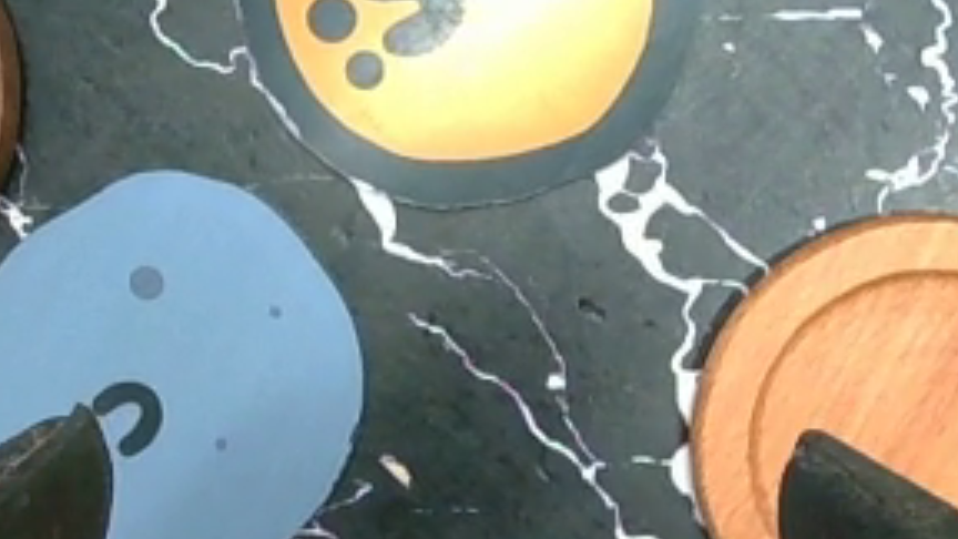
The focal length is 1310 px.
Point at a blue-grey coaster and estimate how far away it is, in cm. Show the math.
Position in the image: (167, 307)
Opposite edges: (40, 231), (294, 530)
Span in the image = sqrt((294 - 40)**2 + (530 - 231)**2) = 392 px
True span ~ 7.9 cm
Distance = focal length * true span / span in the image = 1310 * 7.9 / 392 = 26.4 cm
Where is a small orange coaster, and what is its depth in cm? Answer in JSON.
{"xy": [936, 341], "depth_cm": 25.5}
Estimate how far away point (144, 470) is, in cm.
26.6
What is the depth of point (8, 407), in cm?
26.6
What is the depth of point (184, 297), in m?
0.26
